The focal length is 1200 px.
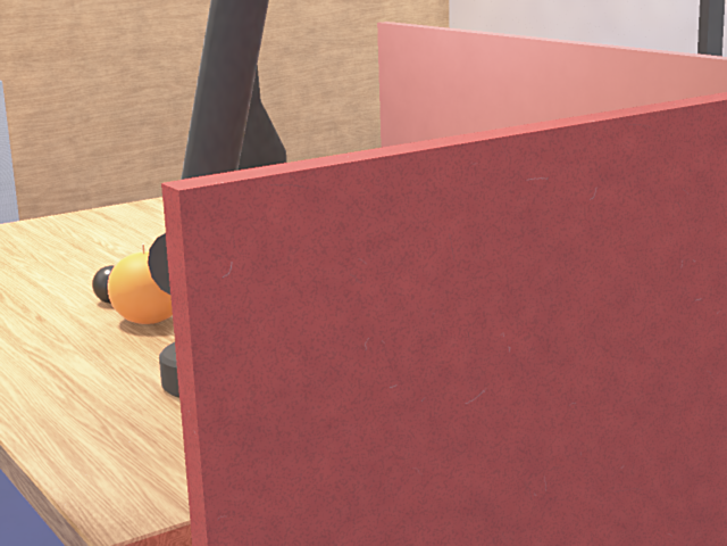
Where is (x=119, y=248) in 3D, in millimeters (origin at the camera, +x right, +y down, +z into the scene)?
(-318, -32, 1569)

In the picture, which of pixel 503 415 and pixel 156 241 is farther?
pixel 156 241

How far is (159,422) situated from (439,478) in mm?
401

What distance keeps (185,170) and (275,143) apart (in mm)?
162

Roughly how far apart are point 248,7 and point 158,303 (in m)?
0.385

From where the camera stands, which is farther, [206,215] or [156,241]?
[156,241]

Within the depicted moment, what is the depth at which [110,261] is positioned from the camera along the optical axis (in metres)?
1.514

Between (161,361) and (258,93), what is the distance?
0.279 m

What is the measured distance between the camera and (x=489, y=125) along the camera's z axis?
179.9 centimetres

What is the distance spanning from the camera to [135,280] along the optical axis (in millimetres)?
1237

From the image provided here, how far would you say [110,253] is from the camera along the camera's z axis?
1.550m

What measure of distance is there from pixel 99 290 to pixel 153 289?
117mm

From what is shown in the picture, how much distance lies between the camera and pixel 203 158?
3.333 ft

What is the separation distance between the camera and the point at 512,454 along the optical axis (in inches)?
28.41

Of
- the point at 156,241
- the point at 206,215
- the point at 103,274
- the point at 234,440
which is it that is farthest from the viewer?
the point at 103,274

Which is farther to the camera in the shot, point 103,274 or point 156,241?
point 103,274

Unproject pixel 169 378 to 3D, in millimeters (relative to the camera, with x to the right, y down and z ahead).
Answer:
(-173, 94, 1075)

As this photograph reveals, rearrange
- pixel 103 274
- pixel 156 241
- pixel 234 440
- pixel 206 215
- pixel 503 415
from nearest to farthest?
pixel 206 215
pixel 234 440
pixel 503 415
pixel 156 241
pixel 103 274

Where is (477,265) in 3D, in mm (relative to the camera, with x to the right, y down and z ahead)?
(64, -4, 673)

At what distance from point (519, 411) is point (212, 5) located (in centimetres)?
45.4

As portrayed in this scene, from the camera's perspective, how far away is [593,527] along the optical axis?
777 mm

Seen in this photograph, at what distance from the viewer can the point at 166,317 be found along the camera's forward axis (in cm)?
126.7

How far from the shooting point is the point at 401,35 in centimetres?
194.6
